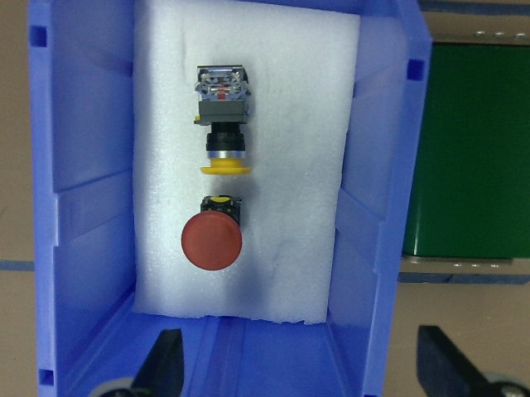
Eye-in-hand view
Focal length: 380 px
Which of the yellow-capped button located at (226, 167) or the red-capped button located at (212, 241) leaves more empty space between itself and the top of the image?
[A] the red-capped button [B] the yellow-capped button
[A] the red-capped button
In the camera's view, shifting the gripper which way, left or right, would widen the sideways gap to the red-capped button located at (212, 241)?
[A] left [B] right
[B] right
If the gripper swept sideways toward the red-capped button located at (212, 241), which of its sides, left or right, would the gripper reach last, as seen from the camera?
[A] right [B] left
[B] left
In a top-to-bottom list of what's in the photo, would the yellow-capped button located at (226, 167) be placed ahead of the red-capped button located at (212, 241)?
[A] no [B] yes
[B] yes
